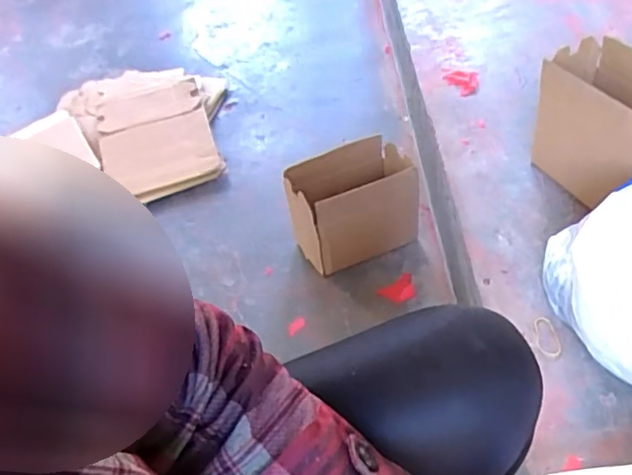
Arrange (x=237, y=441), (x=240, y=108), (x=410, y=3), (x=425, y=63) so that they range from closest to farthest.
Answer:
(x=237, y=441) → (x=425, y=63) → (x=410, y=3) → (x=240, y=108)

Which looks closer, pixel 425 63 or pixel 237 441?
pixel 237 441

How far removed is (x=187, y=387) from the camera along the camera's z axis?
323mm

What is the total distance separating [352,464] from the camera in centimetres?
34.0

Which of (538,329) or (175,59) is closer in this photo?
(538,329)

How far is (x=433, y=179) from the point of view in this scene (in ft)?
3.20

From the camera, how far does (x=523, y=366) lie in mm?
400

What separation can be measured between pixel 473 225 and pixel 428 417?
48.3 cm

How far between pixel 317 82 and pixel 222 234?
524 mm

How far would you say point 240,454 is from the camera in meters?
0.32

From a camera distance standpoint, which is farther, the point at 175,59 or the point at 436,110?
the point at 175,59

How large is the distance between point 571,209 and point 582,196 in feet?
0.08

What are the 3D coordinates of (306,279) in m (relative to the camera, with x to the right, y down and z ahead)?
(-0.017, 0.078, 1.048)

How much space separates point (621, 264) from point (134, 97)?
3.934 feet

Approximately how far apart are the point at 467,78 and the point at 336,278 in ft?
1.47

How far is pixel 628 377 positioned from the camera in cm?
58.6

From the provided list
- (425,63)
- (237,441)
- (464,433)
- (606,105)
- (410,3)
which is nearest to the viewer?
(237,441)

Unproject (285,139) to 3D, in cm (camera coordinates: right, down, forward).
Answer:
(-6.9, -22.7, 135.2)

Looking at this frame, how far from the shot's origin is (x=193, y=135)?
1332mm

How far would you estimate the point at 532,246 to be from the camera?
2.559 ft

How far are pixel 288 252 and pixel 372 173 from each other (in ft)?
0.77

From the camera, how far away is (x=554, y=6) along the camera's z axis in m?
1.16

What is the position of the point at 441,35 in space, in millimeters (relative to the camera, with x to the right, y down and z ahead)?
(264, -423, 1186)
